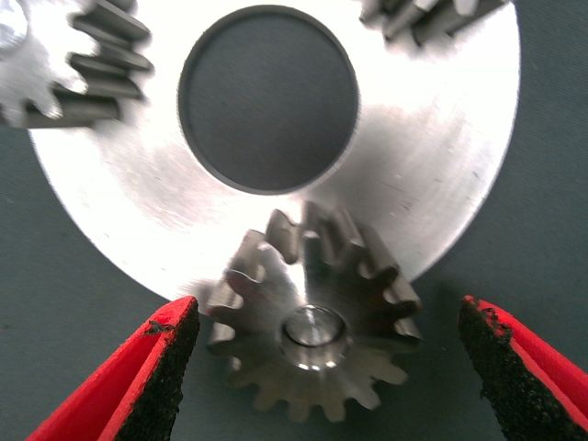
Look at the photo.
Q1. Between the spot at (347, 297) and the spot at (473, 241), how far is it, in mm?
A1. The spot at (347, 297) lies at a distance from the spot at (473, 241) of about 58 mm.

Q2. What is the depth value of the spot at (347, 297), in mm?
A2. The distance from the camera to the spot at (347, 297) is 81 mm.

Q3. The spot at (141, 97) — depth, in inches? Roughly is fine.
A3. The range from the camera to the spot at (141, 97) is 4 in.

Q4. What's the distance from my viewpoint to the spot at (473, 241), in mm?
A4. The range from the camera to the spot at (473, 241) is 115 mm.

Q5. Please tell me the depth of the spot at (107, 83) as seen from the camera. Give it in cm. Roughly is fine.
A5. Relative to the camera, the spot at (107, 83) sits at a depth of 8 cm.

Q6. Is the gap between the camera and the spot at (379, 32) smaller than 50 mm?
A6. Nope

